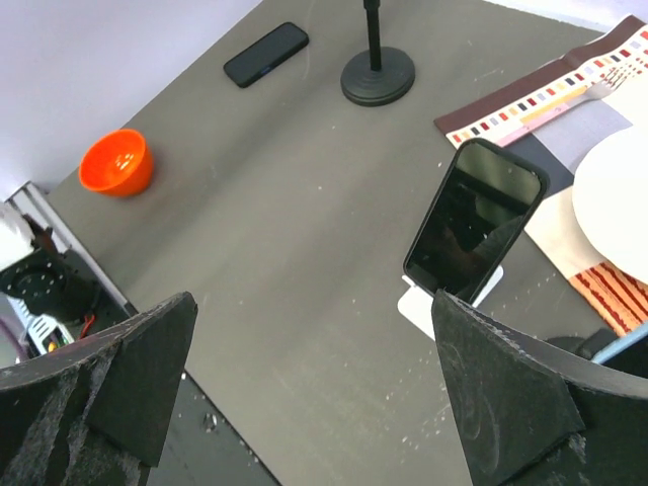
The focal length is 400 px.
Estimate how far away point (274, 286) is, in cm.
49.4
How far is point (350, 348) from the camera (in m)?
0.437
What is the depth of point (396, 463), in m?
0.378
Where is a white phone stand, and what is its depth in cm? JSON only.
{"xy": [415, 304], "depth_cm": 43.5}
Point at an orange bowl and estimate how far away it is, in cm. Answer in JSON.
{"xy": [115, 167], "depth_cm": 62.4}
